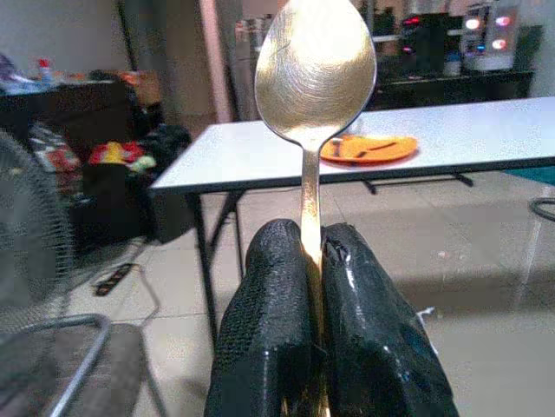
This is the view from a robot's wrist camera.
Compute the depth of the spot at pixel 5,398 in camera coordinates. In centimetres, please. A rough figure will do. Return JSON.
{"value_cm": 53}
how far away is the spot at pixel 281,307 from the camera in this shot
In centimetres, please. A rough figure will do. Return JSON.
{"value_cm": 6}
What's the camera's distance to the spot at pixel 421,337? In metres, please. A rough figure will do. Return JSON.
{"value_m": 0.06}
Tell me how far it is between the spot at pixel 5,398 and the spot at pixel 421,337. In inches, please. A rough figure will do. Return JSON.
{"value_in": 27}
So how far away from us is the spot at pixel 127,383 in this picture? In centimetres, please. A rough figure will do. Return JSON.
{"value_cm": 63}
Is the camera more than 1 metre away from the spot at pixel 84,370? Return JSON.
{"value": false}
